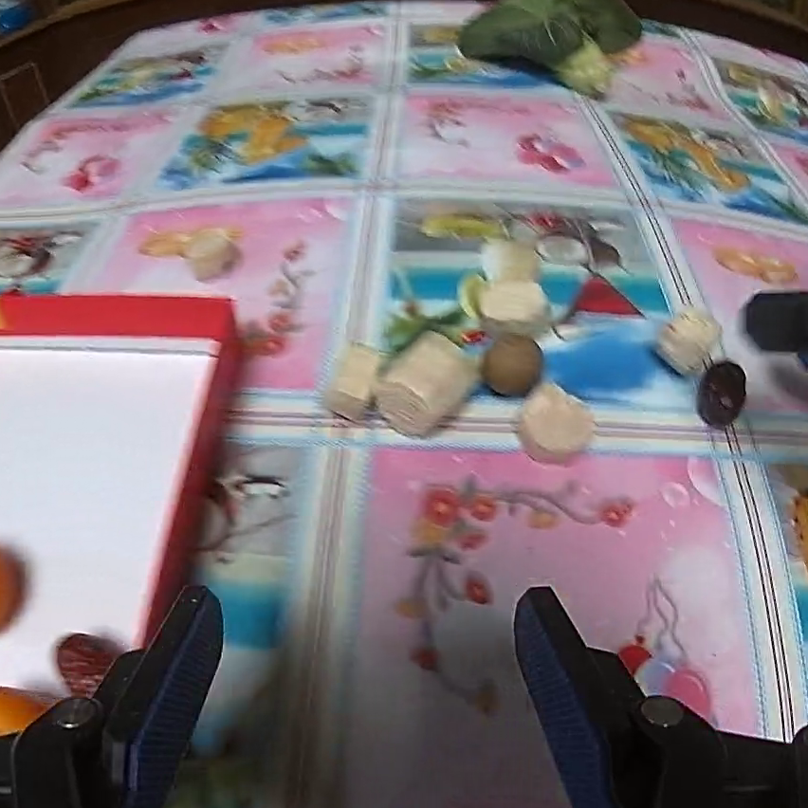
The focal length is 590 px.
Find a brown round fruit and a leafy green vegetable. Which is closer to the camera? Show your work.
Brown round fruit: pixel (513, 363), depth ≈ 19.0 cm
Leafy green vegetable: pixel (551, 35), depth ≈ 33.8 cm
Comparison: 19.0 < 33.8
Answer: brown round fruit
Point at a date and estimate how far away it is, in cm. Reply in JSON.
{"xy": [721, 392], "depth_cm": 18.5}
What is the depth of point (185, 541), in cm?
16.7
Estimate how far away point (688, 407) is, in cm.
19.7
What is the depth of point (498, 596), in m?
0.163
